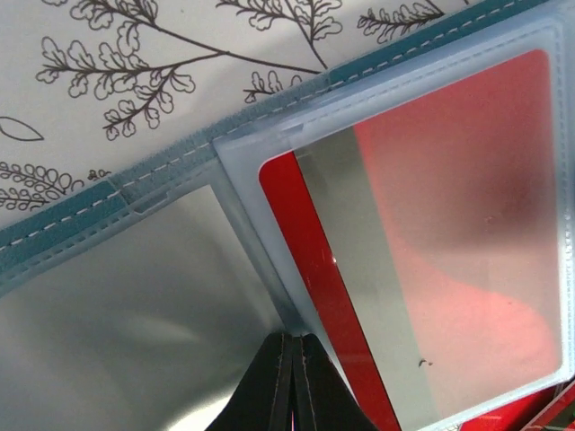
**Question:** Report the depth value at the spot at pixel x=74, y=341.
**Answer:** 7.7 cm

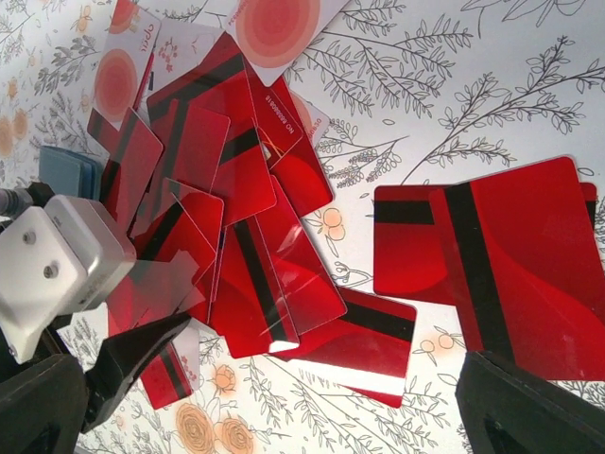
**Question:** Report the depth value at the spot at pixel x=386, y=334.
**Answer:** 20.4 cm

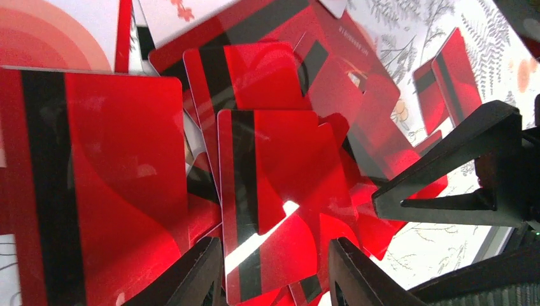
**Question:** Report the depth value at the spot at pixel x=199, y=218.
**Answer:** 11.6 cm

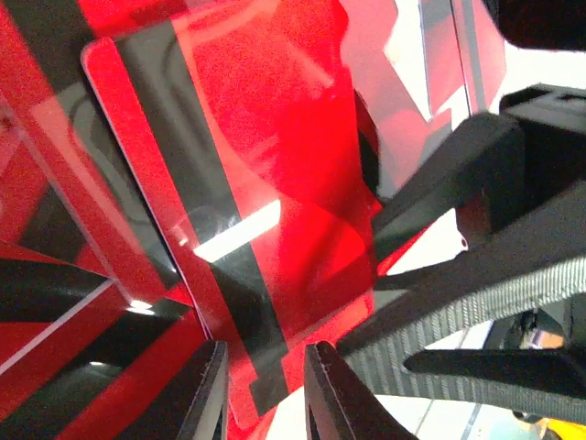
**Question:** Report the depth value at the spot at pixel x=466, y=151.
**Answer:** 12.4 cm

